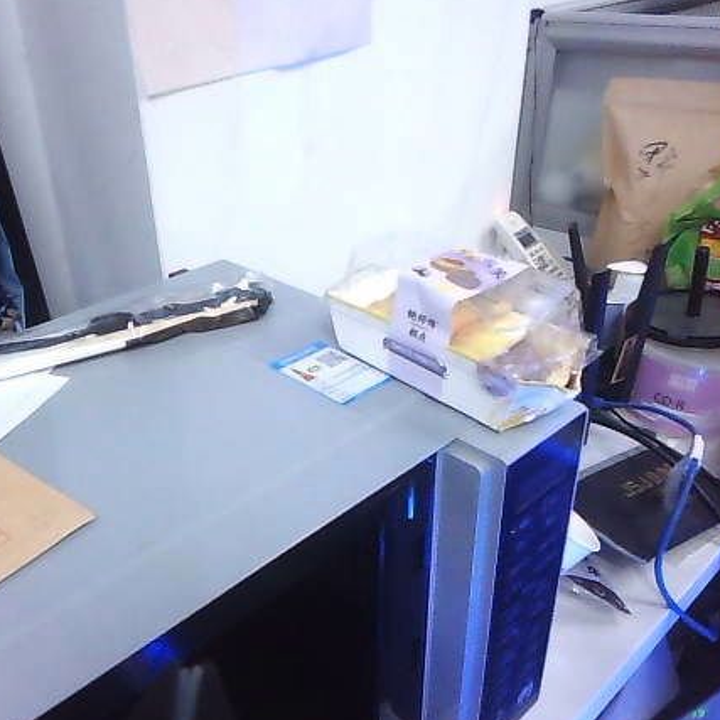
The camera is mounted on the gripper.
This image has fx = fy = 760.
Let me know the depth of the microwave at pixel (216,467). Roughly is fine. Tell me briefly.
Approximately 0.38 meters.
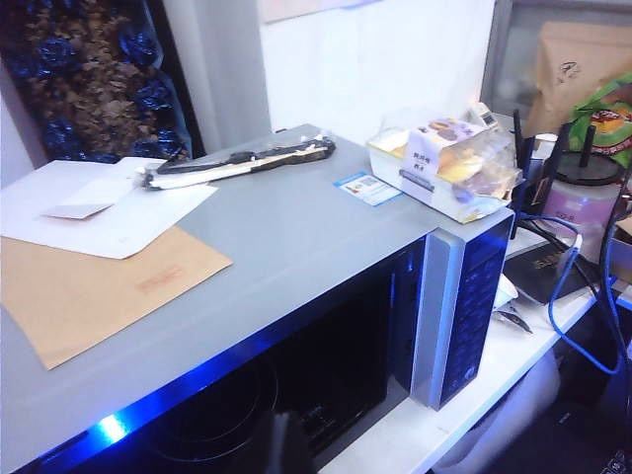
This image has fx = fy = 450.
Let me know the depth of the small blue card at pixel (368,188). Roughly is fine. Tell me briefly.
Approximately 0.46 meters.
